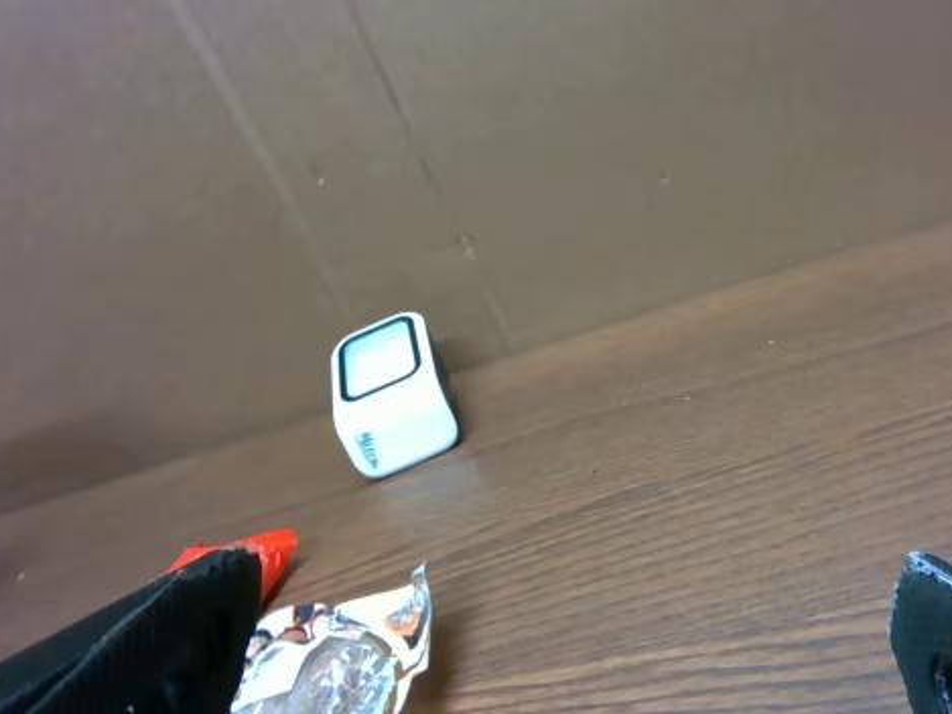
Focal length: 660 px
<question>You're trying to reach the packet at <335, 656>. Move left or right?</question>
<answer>left</answer>
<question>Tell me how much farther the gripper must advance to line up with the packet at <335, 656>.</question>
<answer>6 inches</answer>
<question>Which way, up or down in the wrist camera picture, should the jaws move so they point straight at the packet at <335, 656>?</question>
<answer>down</answer>
